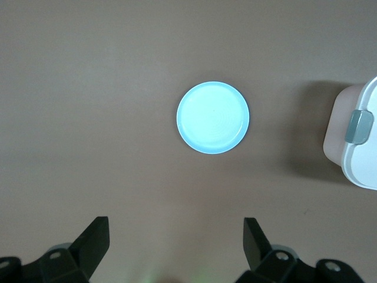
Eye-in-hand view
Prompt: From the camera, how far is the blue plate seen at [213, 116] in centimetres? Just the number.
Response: 59.6

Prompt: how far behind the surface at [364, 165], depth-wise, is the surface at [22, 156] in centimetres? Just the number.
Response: 20.6

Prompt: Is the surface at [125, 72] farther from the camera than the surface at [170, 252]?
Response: No

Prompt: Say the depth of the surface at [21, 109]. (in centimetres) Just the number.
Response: 63.0

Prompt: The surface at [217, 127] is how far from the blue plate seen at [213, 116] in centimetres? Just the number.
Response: 3.0

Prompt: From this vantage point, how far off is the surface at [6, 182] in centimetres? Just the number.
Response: 67.4

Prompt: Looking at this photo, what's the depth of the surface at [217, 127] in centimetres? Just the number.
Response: 60.1

